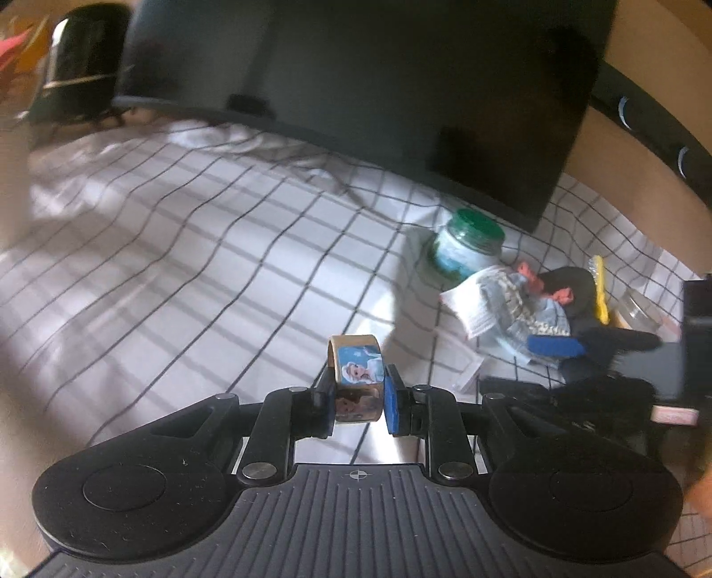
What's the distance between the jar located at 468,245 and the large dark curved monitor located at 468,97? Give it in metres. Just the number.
0.18
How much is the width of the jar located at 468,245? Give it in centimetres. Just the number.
7
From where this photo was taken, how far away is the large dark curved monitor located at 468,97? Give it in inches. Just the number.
13
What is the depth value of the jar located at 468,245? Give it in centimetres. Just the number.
35
